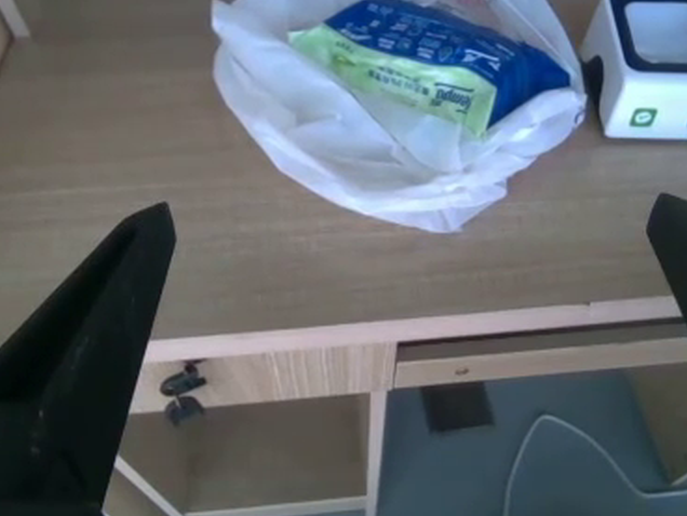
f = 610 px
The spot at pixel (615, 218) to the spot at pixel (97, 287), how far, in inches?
The Euclidean distance from the spot at pixel (615, 218) to the spot at pixel (97, 287) measures 16.3 inches.
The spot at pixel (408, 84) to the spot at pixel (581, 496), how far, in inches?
The Euclidean distance from the spot at pixel (408, 84) to the spot at pixel (581, 496) measures 32.9 inches.
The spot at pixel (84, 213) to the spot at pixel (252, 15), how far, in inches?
The Euclidean distance from the spot at pixel (84, 213) to the spot at pixel (252, 15) measures 7.8 inches.
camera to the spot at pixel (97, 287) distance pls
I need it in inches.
The distance from the camera to the spot at pixel (97, 287) is 3.9 inches.
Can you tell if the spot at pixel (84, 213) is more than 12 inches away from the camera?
Yes
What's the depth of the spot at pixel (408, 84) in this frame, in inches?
The spot at pixel (408, 84) sits 17.8 inches from the camera.
